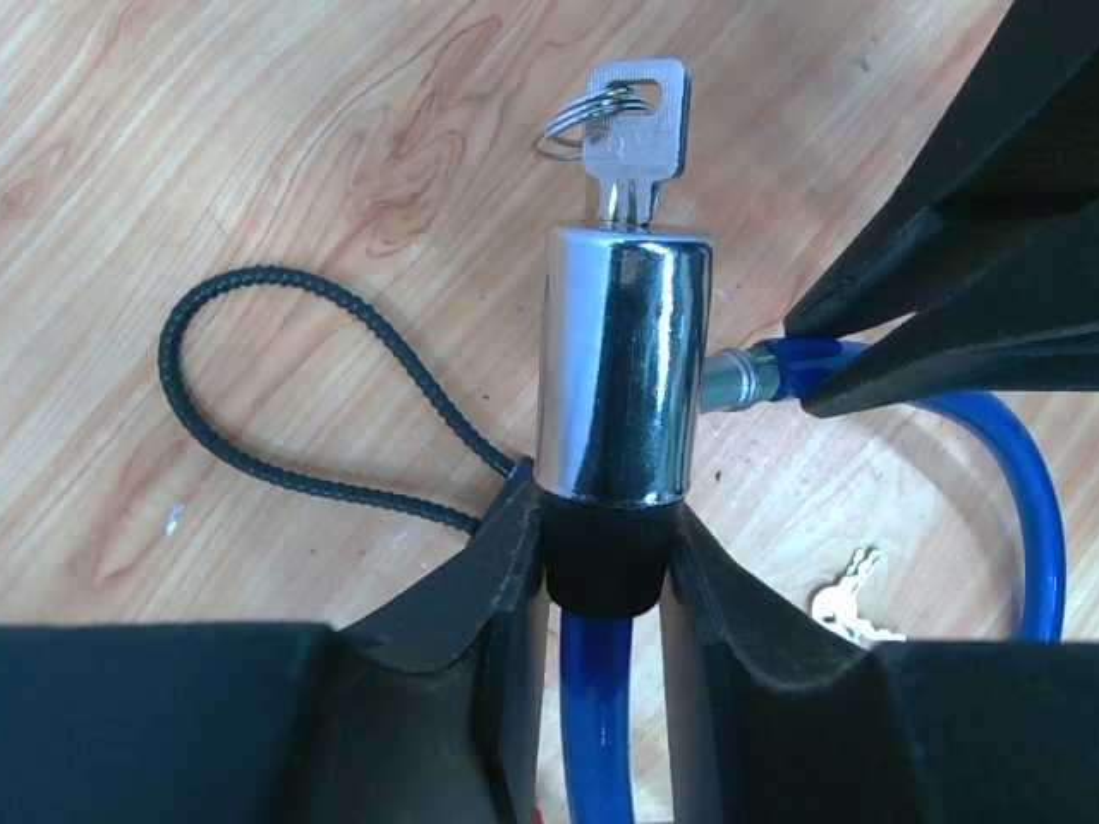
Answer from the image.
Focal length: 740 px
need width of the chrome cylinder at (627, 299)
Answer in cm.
2.3 centimeters, roughly.
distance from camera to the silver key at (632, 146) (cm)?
10.7 centimeters, roughly.
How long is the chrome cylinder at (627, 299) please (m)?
I'd say 0.039 meters.
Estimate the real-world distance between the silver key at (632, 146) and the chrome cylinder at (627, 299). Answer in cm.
That's roughly 2.4 centimeters.
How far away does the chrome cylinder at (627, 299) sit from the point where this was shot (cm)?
Around 10.1 centimeters.
